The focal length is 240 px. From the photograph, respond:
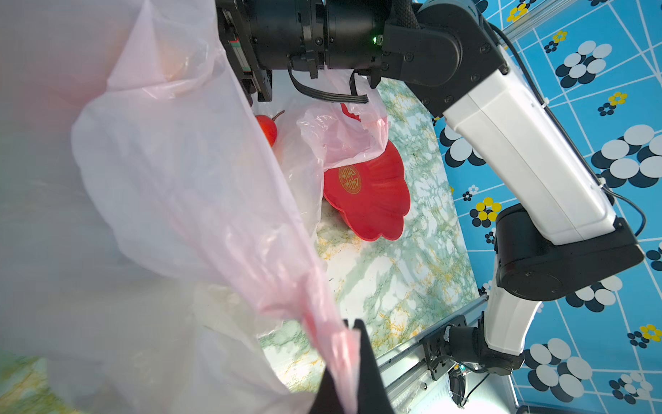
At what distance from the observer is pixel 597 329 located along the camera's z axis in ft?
1.828

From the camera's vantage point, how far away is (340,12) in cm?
17.1

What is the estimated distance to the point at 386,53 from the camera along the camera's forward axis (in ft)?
0.594

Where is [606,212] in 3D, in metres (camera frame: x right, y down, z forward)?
(0.258, 0.005, 0.205)

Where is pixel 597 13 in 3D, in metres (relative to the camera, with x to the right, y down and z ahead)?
(0.713, -0.482, 0.557)

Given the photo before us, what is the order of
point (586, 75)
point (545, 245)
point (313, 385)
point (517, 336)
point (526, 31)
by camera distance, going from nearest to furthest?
point (545, 245) → point (313, 385) → point (517, 336) → point (586, 75) → point (526, 31)

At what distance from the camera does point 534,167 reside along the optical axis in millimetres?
203

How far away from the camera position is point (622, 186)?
525 mm

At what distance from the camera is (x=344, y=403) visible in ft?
0.210

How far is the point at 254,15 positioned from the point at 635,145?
85.2 centimetres

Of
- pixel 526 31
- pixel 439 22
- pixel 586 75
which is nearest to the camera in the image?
pixel 439 22

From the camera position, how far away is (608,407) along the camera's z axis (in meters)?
0.542

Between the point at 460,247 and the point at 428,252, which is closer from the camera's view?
the point at 428,252

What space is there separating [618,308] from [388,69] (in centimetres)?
79.6

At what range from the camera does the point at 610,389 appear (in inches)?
21.19

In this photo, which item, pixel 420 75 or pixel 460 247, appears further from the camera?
pixel 460 247

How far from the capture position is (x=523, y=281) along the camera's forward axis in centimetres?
27.2

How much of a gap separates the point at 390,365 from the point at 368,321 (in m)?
0.081

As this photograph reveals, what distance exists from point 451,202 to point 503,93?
0.642 meters

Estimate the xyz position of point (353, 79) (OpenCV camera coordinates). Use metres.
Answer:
(0.023, -0.114, 0.223)

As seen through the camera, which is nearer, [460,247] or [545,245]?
[545,245]

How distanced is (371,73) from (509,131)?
5.03 inches

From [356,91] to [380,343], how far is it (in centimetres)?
36.7
